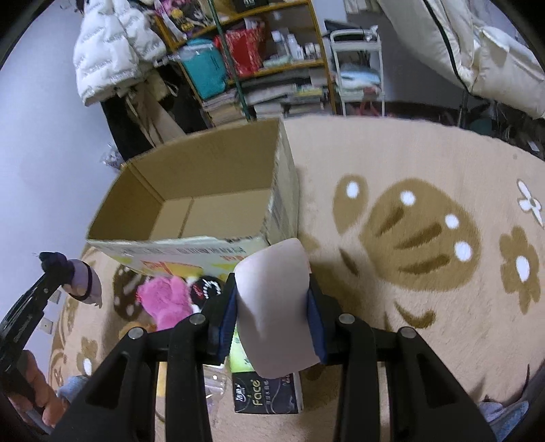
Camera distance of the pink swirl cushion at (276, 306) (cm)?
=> About 9.8 centimetres from the camera.
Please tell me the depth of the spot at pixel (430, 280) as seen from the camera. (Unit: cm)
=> Roughly 17.1 centimetres.
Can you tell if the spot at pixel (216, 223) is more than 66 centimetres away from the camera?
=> Nope
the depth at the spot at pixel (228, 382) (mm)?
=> About 175 millimetres.
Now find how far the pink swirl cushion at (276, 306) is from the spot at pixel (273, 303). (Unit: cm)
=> Best guess: 0.2 centimetres.
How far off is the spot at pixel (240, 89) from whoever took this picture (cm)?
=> It's roughly 80.6 centimetres from the lens.
